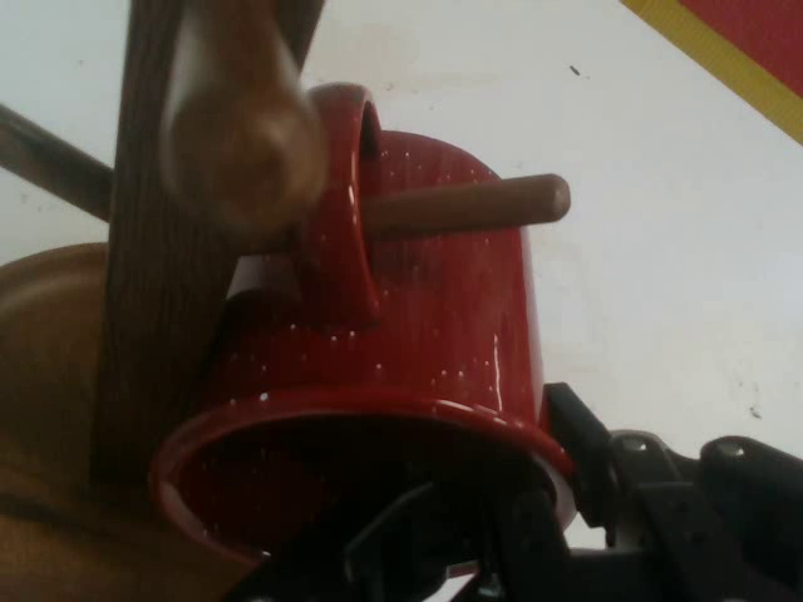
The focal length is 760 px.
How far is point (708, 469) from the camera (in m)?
0.137
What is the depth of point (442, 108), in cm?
39.2
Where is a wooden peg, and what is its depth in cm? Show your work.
Position in the image: (471, 207)
Endpoints: (363, 220), (570, 196)
Apparent size = √((570 - 363)² + (220 - 196)²) = 208 px
Actual size ≈ 3.8 cm
Depth = focal length × actual size / apparent size = 760 × 3.8 / 208 = 13.9 cm
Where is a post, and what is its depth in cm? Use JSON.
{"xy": [157, 326], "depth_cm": 15.9}
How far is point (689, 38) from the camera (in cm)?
72.3
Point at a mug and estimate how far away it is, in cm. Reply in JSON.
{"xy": [425, 326], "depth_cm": 14.1}
